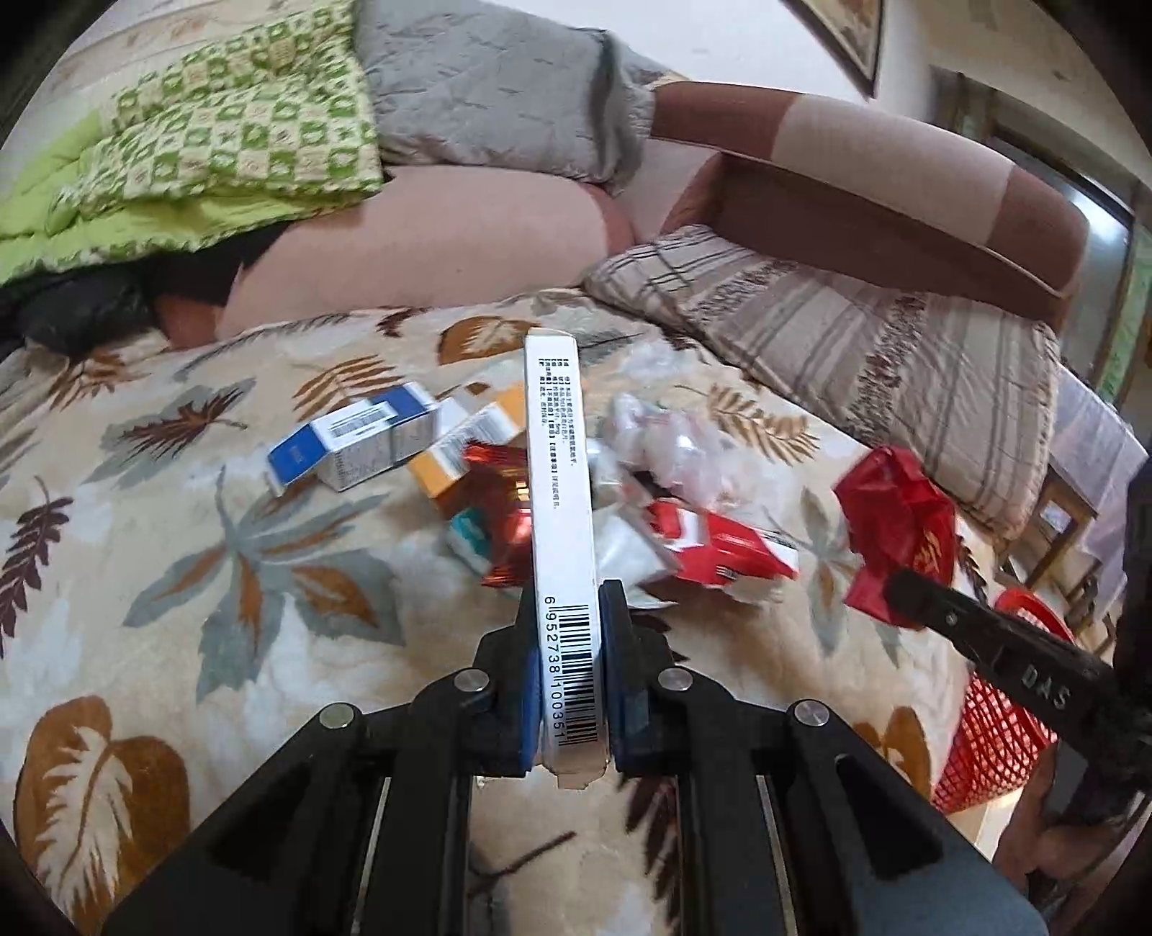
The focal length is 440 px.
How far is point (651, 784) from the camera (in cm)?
14.3
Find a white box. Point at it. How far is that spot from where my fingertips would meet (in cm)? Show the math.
Where the fingertips would meet: pixel (573, 595), depth ≈ 13.1 cm
White box: pixel (566, 603), depth ≈ 9.9 cm
Ahead = object depth - fingertip depth = 9.9 - 13.1 = -3.2 cm
Right of the fingertips ≈ -0.2 cm
Down from the fingertips ≈ -0.7 cm
Distance = sqrt(ahead^2 + right^2 + down^2) = sqrt((-3.2)^2 + (-0.2)^2 + (-0.7)^2) = 3.3 cm
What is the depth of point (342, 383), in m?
0.335
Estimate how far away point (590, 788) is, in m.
0.139
